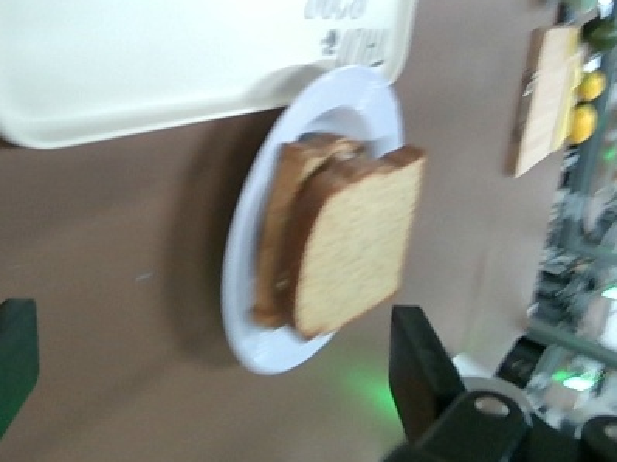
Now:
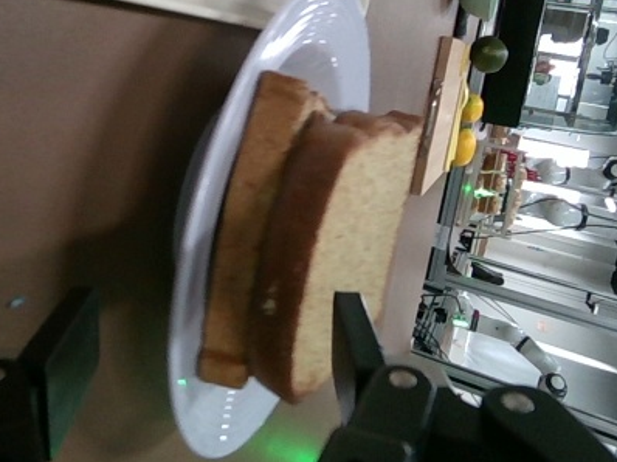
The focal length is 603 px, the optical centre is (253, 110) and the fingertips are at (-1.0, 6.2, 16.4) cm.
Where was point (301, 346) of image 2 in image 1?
[305, 308]
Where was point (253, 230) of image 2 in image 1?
[276, 238]
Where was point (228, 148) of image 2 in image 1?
[258, 191]
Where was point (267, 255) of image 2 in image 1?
[282, 254]
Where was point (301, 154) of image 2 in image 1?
[304, 195]
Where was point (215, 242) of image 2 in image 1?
[258, 243]
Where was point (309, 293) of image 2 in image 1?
[305, 279]
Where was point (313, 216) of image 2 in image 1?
[304, 235]
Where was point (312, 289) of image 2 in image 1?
[308, 276]
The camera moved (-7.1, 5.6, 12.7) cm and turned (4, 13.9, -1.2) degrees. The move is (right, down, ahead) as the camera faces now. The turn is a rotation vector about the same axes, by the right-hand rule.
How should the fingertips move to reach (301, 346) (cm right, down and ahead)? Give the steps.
In image 1: (305, 308)
Lens distortion: small
Without the rotation = (305, 308) rotated by (-4, -13.9, 1.2) degrees = (152, 358)
Shift in x = 152 - 301 = -149 px
Pixels from centre = 152 - 253 = -101 px
Depth = (focal length * move right - pixels from centre * move ahead) / shift = (603 * (-7.1) - (-101) * 12.7) / (-149) = (-4281.3 - (-1282.7)) / (-149) = -2998.6 / (-149) = 20.1 cm
Right of the camera = (x - centre x) * depth / focal length = (301 - 253) * 20.1 / 603 = 1.6 cm
Down from the camera = (y - centre y) * depth / focal length = (346 - 110) * 20.1 / 603 = 7.9 cm
From the fingertips = (right, down, depth) - fingertips = (1.6, 7.9, 20.1) - (-1.0, 6.2, 16.4) = (2.6, 1.7, 3.7) cm
Between the fingers? no
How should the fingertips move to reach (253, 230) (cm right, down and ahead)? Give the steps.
In image 1: (276, 238)
Lens distortion: small
Without the rotation = (276, 238) rotated by (-4, -13.9, 1.2) degrees = (124, 285)
Shift in x = 124 - 253 = -129 px
Pixels from centre = 124 - 253 = -129 px
Depth = (focal length * move right - pixels from centre * move ahead) / shift = (603 * (-7.1) - (-129) * 12.7) / (-129) = (-4281.3 - (-1638.3)) / (-129) = -2643 / (-129) = 20.5 cm
Right of the camera = (x - centre x) * depth / focal length = (253 - 253) * 20.5 / 603 = 0.0 cm
Down from the camera = (y - centre y) * depth / focal length = (230 - 110) * 20.5 / 603 = 4.1 cm
From the fingertips = (right, down, depth) - fingertips = (0.0, 4.1, 20.5) - (-1.0, 6.2, 16.4) = (1.0, -2.1, 4.1) cm
Between the fingers? no
